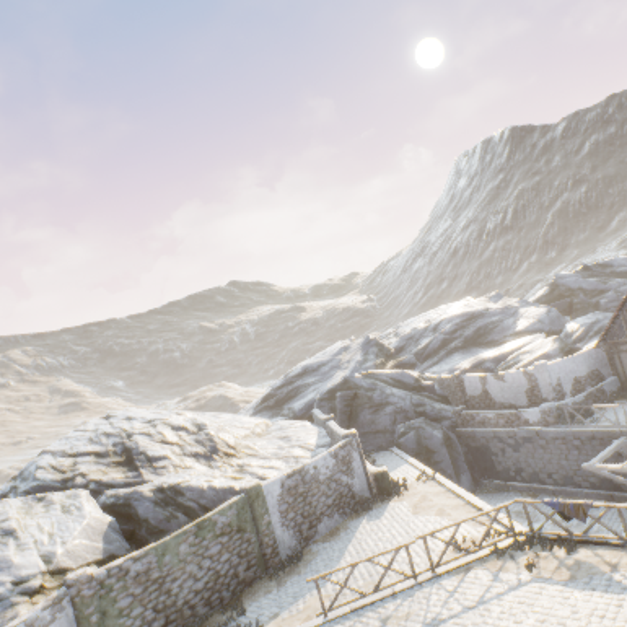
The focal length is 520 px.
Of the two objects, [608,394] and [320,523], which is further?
[608,394]

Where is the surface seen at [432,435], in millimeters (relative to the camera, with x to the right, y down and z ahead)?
(7248, 7346, 31433)

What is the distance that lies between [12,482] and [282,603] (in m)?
15.9

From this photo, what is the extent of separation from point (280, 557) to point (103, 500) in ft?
26.0

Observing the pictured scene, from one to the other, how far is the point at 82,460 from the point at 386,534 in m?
15.5

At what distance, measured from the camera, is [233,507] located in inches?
779

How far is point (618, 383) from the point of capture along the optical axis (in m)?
29.1

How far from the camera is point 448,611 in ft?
47.0

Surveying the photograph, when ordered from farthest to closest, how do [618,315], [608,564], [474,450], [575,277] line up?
[575,277]
[474,450]
[618,315]
[608,564]

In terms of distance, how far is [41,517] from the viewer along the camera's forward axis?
19707mm

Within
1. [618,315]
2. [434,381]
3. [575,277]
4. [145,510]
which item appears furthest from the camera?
[575,277]

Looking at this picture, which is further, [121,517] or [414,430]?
[414,430]

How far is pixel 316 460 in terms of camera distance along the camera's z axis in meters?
22.9

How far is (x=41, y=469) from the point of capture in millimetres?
25270

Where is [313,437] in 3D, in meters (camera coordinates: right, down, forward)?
(0.11, 7.19, 30.88)

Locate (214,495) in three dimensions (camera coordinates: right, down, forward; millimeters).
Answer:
(-3921, 7344, 21845)

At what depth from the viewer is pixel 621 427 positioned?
77.7 feet

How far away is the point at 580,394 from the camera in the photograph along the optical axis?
27995 mm

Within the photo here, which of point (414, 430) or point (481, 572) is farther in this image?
point (414, 430)

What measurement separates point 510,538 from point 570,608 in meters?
4.24

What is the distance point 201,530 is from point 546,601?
1122 cm

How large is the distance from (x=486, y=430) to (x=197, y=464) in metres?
16.1

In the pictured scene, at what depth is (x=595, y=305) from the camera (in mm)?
44138
